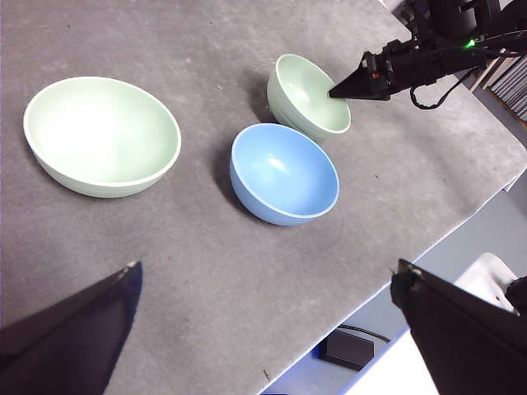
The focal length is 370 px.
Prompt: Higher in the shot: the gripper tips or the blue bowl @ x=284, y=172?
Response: the blue bowl @ x=284, y=172

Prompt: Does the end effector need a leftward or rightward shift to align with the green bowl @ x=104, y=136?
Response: left

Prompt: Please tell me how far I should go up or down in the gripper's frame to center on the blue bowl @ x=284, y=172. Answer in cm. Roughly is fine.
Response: 7 down

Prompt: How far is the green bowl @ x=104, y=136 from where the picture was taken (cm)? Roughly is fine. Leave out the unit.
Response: 41

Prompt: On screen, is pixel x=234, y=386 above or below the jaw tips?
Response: below

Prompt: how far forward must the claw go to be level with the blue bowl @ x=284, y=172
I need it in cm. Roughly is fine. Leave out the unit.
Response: 36

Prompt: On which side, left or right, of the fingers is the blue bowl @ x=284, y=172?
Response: right

